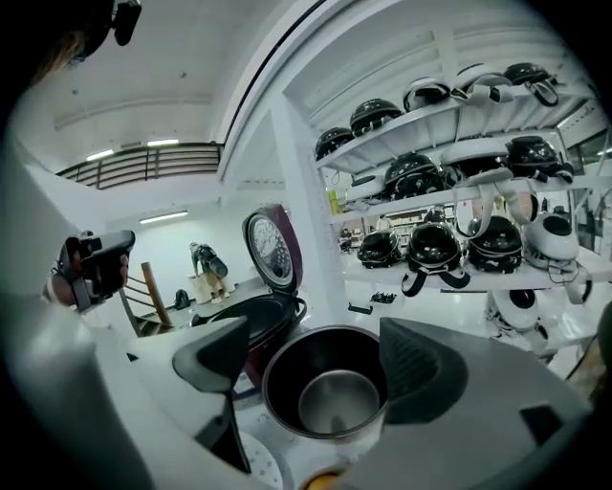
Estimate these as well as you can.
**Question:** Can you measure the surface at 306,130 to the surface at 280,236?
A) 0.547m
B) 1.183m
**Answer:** B

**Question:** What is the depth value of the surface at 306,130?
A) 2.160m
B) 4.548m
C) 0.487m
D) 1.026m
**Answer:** D

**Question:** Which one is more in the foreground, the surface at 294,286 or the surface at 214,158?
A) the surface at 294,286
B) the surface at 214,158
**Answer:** A

